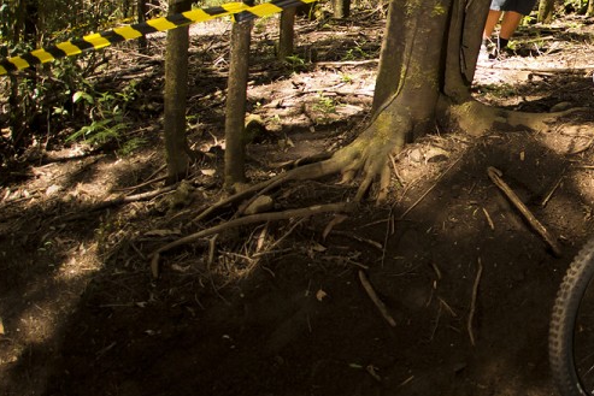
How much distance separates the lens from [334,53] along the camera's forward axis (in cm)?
816

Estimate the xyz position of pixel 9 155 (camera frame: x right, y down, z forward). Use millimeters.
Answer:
(-2431, -372, 6477)

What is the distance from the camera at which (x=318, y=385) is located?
159 inches

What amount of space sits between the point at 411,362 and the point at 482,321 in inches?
18.1

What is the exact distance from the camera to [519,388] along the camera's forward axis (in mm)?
3730

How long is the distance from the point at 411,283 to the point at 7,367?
2512 millimetres

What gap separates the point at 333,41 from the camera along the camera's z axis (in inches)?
346

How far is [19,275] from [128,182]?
1.07m

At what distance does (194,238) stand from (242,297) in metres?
0.57

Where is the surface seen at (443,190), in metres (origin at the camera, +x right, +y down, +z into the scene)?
(0.93, -0.04, 4.53)

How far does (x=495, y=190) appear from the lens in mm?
4465

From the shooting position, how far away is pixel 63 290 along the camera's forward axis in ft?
16.3

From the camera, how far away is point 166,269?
15.6 feet

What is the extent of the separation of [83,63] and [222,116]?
1.77 metres

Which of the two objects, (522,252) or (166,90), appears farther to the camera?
(166,90)

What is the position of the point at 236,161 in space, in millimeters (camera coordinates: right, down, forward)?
(-413, -256, 5138)

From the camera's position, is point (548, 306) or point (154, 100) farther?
point (154, 100)

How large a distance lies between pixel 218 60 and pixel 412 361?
17.3 ft

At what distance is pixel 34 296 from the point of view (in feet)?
16.4

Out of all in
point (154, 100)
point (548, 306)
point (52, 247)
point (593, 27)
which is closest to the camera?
point (548, 306)

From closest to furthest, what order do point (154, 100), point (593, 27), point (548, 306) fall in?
1. point (548, 306)
2. point (154, 100)
3. point (593, 27)

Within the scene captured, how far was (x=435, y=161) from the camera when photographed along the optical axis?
15.3ft
